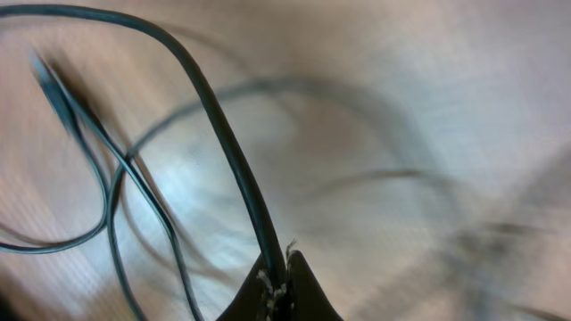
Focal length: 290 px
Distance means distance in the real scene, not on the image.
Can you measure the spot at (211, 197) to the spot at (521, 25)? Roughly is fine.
Approx. 19 cm
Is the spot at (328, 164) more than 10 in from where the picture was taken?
No
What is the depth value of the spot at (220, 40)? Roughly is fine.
Approx. 16 cm
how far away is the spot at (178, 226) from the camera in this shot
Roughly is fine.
Approx. 19 cm
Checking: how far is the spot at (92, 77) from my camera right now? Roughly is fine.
Approx. 17 cm
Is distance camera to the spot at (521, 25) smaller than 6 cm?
No
